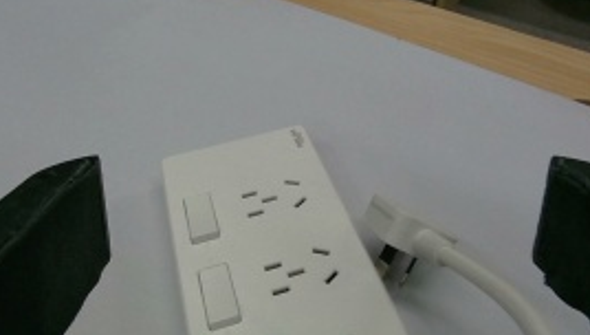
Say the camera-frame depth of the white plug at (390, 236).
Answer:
about 21.3 cm
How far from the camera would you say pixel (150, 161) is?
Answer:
about 29.9 cm
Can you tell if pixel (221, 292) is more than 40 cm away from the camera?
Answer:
no
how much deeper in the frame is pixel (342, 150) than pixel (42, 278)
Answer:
about 23.0 cm
